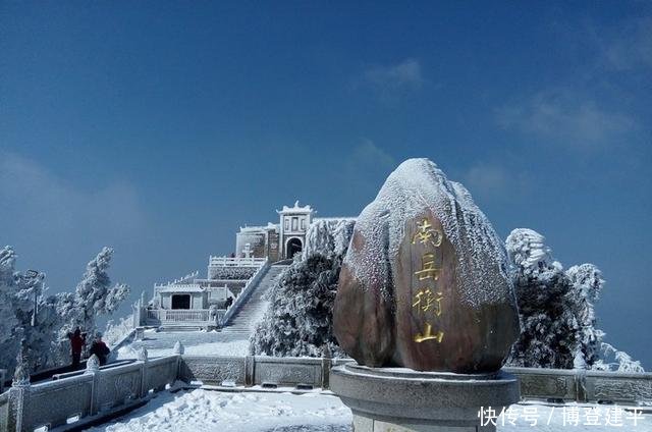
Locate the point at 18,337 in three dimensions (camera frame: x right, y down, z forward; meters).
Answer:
(-11.28, 4.47, 19.86)

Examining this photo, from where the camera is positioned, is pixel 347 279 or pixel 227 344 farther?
pixel 227 344

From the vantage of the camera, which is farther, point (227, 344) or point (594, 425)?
point (227, 344)

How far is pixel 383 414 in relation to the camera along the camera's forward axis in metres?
5.20

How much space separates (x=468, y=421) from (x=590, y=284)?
1527 cm

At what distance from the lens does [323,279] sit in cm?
1866

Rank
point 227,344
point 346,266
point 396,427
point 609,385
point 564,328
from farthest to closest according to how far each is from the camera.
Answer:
point 227,344 > point 564,328 > point 609,385 > point 346,266 > point 396,427

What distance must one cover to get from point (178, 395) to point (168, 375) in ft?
3.47

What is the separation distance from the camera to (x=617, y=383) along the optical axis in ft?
40.2

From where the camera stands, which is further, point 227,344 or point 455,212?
point 227,344

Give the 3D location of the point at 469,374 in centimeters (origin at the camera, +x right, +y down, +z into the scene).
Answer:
(140, 155, 528)

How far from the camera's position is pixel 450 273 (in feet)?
17.9

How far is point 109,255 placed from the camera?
1180 inches

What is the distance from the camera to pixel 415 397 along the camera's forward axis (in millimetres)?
4988

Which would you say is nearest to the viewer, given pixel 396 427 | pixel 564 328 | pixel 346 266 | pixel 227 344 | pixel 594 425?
pixel 396 427

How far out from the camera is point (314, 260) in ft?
63.4

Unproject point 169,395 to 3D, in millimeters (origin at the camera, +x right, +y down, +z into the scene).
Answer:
(-3650, 4197, 12625)

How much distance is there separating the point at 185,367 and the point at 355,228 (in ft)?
31.4

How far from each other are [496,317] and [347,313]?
1.55 meters

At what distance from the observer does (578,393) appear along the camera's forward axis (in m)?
12.5

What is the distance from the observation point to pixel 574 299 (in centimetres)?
1717

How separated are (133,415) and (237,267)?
38.9 metres

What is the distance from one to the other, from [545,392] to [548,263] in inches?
323
